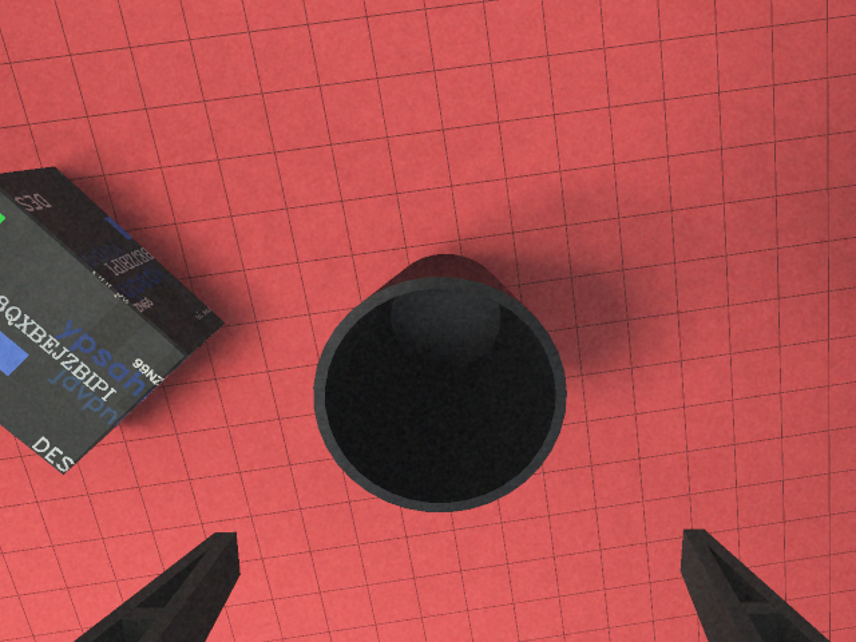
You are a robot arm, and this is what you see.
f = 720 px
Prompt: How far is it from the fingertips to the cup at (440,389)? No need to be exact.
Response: 5 inches

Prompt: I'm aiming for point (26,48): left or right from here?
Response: Left

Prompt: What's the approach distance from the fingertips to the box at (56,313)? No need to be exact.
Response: 4 inches

